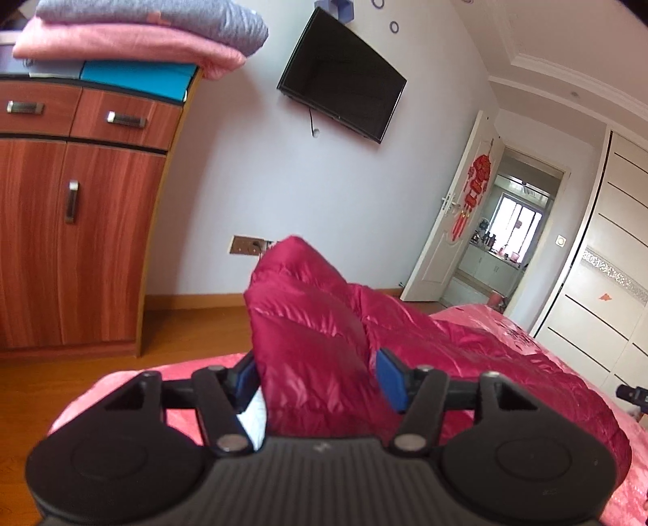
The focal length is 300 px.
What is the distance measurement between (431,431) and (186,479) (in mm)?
56

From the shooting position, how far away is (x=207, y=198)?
1039mm

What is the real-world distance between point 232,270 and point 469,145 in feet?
7.132

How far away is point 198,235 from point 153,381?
112.1 cm

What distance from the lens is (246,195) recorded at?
1.154 m

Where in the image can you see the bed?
(508, 331)

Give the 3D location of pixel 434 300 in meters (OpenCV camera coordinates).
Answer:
(1.145, 0.155, 2.927)

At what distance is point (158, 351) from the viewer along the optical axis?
0.926m

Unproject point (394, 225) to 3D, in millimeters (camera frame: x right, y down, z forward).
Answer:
(501, -414, 2027)

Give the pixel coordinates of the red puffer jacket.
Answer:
(316,340)

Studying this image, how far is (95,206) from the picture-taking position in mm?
555

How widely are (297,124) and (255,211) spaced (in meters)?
0.409

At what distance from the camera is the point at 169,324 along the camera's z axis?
1084mm

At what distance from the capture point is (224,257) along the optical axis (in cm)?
123.9

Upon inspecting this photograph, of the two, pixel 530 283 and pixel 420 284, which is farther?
pixel 420 284

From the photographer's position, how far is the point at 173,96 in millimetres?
551

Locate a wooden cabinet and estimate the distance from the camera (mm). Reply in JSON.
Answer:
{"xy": [77, 227], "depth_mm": 541}

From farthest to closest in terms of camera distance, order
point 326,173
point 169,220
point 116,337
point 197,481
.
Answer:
1. point 326,173
2. point 169,220
3. point 116,337
4. point 197,481

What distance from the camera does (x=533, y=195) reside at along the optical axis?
7.430ft

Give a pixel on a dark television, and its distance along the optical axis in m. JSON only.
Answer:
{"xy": [342, 75], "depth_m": 1.006}

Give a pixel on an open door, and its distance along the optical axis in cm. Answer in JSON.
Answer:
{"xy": [454, 211], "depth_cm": 244.5}

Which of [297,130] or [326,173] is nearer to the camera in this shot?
[297,130]
